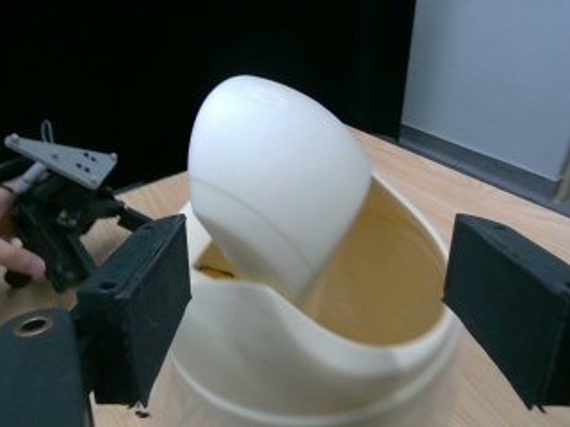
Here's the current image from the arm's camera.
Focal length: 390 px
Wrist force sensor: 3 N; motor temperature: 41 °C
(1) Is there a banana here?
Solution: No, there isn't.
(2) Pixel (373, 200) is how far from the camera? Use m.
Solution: 0.21 m
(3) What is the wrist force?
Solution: 3 N
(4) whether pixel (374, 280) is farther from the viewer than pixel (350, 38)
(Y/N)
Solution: N
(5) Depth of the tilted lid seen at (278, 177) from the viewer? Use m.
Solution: 0.13 m
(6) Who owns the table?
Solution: I can't tell from the photo who owns it.
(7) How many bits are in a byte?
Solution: Eight bits
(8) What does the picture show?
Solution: A white container with a tilted swing lid stands on a wooden surface between black gripper jaws, with part of a hand and a black device at the left.
